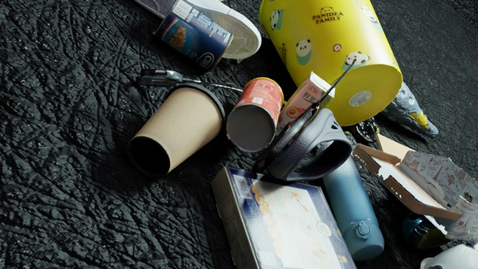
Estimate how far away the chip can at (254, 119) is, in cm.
94.2
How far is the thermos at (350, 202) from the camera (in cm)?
100.4
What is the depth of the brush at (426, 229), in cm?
112.9
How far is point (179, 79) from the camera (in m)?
0.873
